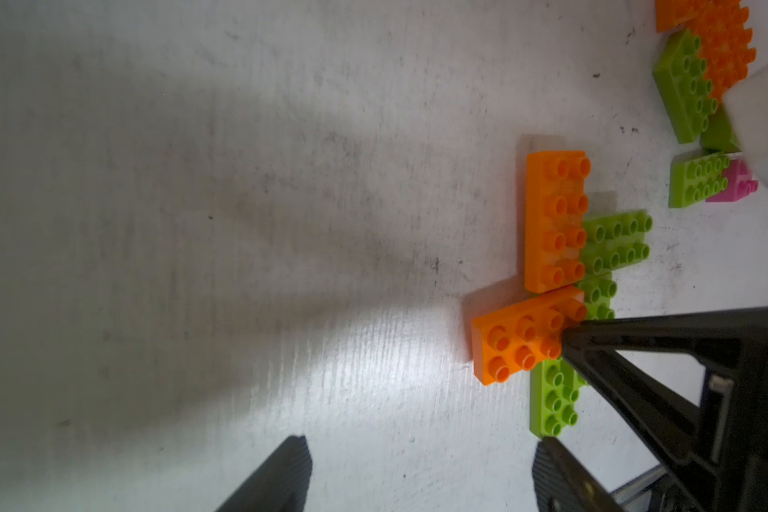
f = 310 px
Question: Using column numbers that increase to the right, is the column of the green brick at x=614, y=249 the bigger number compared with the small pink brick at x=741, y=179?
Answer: no

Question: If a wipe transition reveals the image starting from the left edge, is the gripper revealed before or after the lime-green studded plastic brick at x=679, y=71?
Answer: before

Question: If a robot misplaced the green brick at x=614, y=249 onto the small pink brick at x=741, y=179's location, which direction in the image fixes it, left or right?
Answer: left

